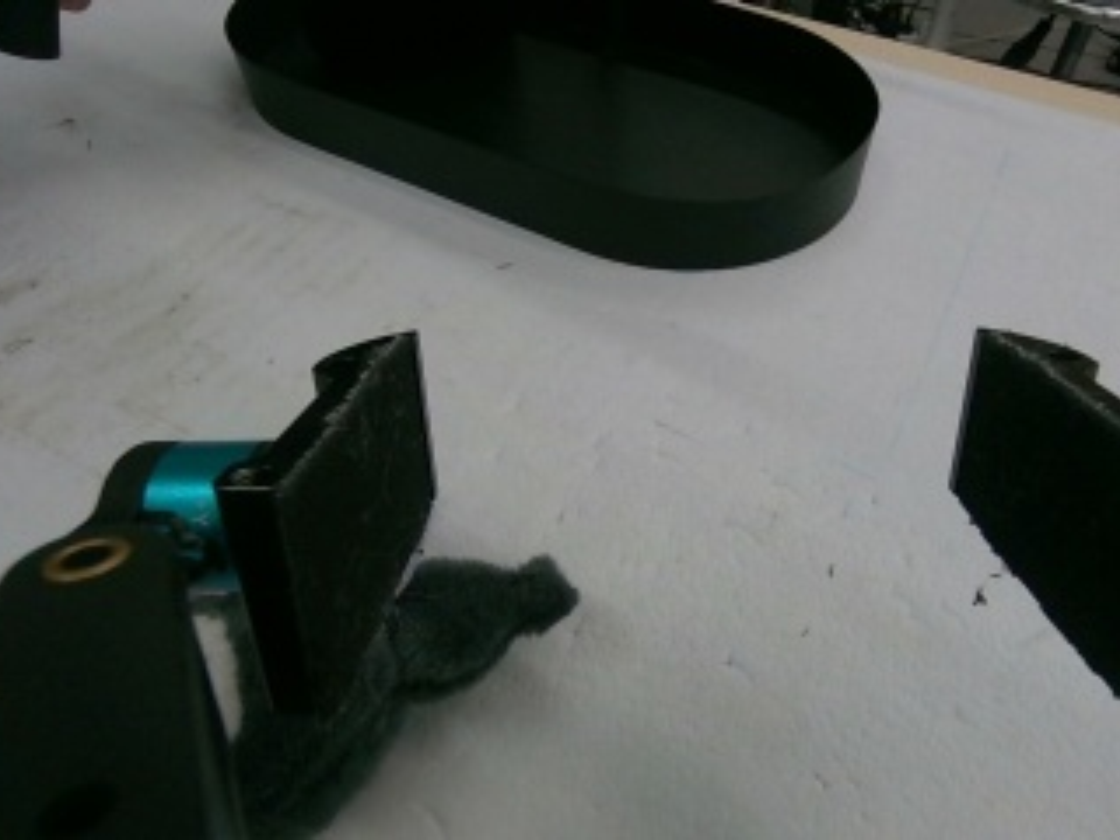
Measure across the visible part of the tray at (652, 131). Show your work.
Real size ≈ 24.3 cm
Edge pixels: (288, 134), (869, 134)
Size in the image = 869 - 288 = 581 px
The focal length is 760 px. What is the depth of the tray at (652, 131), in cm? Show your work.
Depth = focal length · real size / size in the image = 760 · 24.3 / 581 = 31.8 cm
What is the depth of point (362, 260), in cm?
27.5
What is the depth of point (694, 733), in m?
0.171
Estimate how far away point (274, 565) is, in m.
0.072
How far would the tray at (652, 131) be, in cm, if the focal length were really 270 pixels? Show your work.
Depth = focal length · real size / size in the image = 270 · 24.3 / 581 = 11.3 cm
